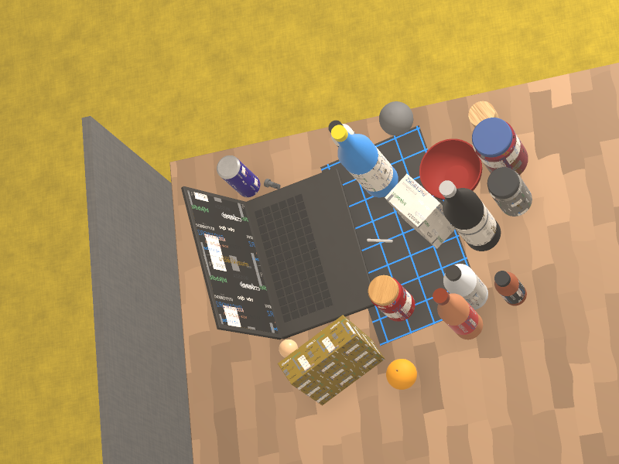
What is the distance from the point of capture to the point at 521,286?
12.200 ft

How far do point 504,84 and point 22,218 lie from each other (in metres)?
1.421

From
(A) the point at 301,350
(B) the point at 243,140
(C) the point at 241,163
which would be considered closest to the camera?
(A) the point at 301,350

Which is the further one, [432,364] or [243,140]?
[243,140]

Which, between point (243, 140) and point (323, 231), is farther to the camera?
point (243, 140)

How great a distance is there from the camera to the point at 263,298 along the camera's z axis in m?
3.909

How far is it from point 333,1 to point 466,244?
1499 mm

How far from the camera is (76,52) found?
5.379 meters

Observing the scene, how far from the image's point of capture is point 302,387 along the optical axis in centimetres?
370.4

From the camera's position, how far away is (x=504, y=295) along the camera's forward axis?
3.696m

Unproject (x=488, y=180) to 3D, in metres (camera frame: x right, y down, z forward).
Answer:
(0.360, -0.103, 3.732)

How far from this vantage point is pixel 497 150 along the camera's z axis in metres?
3.717

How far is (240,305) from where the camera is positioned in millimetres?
3833

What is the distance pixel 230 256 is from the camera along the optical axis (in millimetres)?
3886

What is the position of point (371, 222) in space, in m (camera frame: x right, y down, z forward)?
(0.132, -0.020, 3.924)

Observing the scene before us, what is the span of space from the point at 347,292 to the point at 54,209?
1.593 m

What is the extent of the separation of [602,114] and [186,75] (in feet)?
5.612
